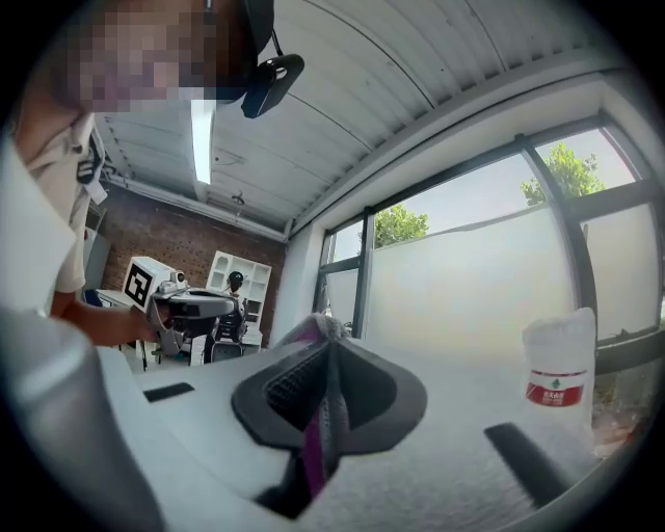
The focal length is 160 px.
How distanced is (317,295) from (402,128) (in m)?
2.306

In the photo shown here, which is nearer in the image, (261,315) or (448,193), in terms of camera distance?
(448,193)

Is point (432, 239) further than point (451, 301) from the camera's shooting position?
Yes

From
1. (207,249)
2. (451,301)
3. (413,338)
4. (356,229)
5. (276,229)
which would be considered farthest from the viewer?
(276,229)

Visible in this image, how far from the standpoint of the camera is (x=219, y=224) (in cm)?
264.0

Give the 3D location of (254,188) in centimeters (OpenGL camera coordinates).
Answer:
(-127.1, 115.8, -220.8)

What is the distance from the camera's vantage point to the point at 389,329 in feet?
4.334

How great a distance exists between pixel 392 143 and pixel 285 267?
109.93 inches

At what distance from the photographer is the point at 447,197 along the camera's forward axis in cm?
116.9

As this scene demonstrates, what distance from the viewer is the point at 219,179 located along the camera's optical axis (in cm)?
197.8

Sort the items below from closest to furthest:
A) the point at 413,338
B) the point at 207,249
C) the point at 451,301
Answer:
the point at 451,301
the point at 413,338
the point at 207,249

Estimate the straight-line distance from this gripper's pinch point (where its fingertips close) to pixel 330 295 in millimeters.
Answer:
2223

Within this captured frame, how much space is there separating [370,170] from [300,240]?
174.1cm

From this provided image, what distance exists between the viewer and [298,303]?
2.181 meters

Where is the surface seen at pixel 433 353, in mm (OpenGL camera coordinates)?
(731, -678, -941)

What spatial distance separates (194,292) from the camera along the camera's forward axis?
21.5 cm

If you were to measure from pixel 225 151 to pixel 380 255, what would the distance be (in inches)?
89.28

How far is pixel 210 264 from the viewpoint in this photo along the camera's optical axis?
96.97 inches

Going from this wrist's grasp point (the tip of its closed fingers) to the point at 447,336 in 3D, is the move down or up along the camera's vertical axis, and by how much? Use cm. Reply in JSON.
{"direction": "down", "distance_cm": 47.6}

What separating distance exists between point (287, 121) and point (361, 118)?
700 millimetres

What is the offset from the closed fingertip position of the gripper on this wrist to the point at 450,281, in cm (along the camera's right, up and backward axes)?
(86.2, -9.2, -89.2)

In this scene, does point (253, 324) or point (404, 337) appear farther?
point (253, 324)

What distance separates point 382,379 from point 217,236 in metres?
3.434

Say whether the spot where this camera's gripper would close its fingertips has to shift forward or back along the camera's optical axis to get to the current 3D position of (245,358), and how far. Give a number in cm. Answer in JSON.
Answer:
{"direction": "back", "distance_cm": 3.4}

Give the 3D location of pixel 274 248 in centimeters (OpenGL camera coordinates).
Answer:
(-127.9, 27.2, -326.1)

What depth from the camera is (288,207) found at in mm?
2657

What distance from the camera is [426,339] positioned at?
102.3 cm
